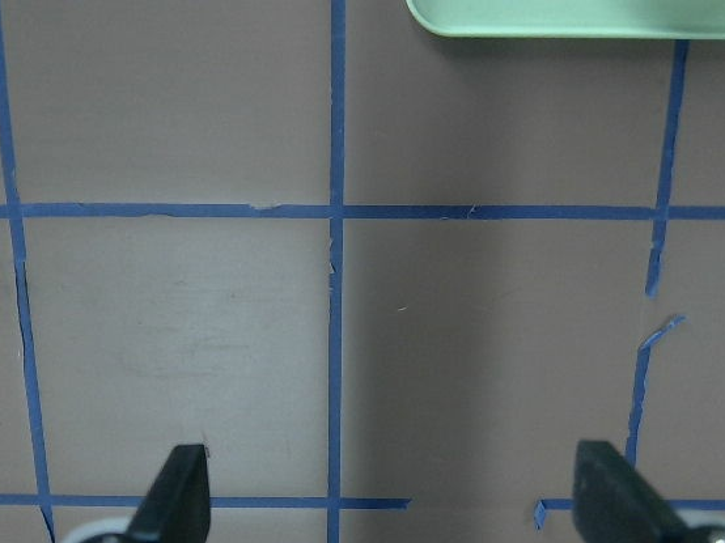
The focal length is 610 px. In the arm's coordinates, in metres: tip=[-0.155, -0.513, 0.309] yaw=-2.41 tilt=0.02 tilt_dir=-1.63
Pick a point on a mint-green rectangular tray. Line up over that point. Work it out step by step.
Mint-green rectangular tray: at (453, 18)
Spot straight below the gripper: (365, 285)
Offset right in the image ≈ 0.062 m
Offset up in the image ≈ 0.182 m
Image right, in the arm's axes = (cos(yaw), sin(yaw)) = (cos(-2.41), sin(-2.41)) = (-0.744, -0.668)
Image up, in the arm's axes = (-sin(yaw), cos(yaw)) = (0.668, -0.744)
Move = offset right * image right + offset up * image up = 0.062 * (-0.744, -0.668) + 0.182 * (0.668, -0.744) = (0.075, -0.177) m
Goal = tip + move = (-0.155, -0.513) + (0.075, -0.177) = (-0.080, -0.690) m
Length of the move = sqrt(0.075^2 + (-0.177)^2) = 0.192 m
Lined up before the move (within 0.02 m)? 0.192 >= 0.02, so no
